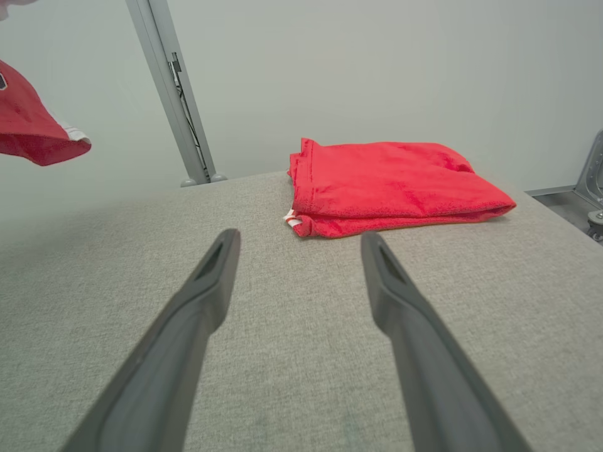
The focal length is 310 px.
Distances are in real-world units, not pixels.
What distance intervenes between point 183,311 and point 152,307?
187 mm

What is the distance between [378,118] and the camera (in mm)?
662

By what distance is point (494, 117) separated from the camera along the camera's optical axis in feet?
2.252

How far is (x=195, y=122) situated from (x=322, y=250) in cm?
49.1

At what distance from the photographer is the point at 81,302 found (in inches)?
9.69

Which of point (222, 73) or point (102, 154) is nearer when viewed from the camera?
point (222, 73)

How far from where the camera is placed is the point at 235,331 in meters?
0.211

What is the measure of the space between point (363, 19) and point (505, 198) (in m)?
0.456

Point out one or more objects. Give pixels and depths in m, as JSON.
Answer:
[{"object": "grey post", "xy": [173, 94], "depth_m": 0.597}, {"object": "folded garment", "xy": [393, 189], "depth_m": 0.295}]

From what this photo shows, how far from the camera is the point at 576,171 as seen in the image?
2.619ft

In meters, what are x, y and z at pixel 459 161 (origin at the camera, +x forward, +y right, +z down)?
(0.337, 0.176, -0.072)

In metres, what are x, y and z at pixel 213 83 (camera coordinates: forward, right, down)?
(0.588, -0.170, -0.277)

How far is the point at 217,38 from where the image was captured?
545mm

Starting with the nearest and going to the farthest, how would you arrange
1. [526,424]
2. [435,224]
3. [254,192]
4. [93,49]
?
[526,424] < [435,224] < [254,192] < [93,49]

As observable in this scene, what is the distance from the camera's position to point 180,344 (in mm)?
66

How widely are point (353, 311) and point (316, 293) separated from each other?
0.104 feet

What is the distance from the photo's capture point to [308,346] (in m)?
0.199

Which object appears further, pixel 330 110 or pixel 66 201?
pixel 66 201
